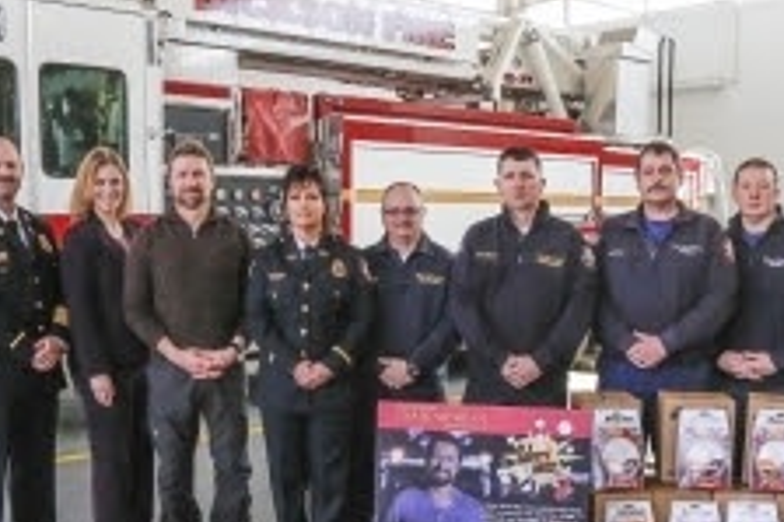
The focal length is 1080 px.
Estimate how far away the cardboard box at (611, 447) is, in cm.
377.1
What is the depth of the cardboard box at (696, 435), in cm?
373.8
